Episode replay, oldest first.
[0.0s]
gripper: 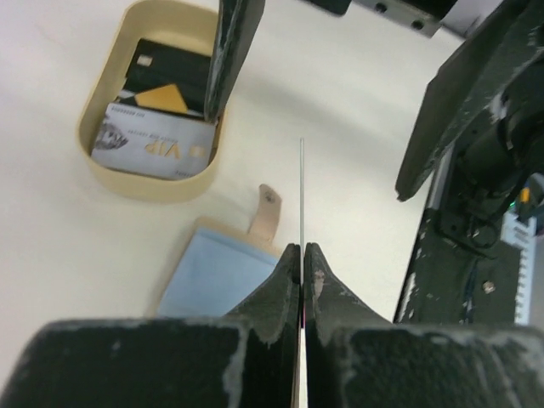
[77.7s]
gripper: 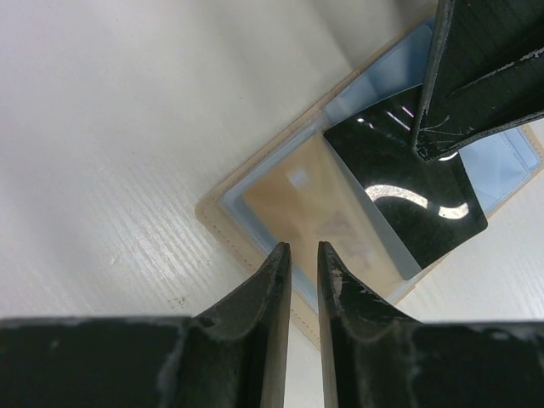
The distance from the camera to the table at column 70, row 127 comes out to 16.6 cm.
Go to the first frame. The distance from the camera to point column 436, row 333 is 3.1 cm.
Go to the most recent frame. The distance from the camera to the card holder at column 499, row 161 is 17.9 cm.
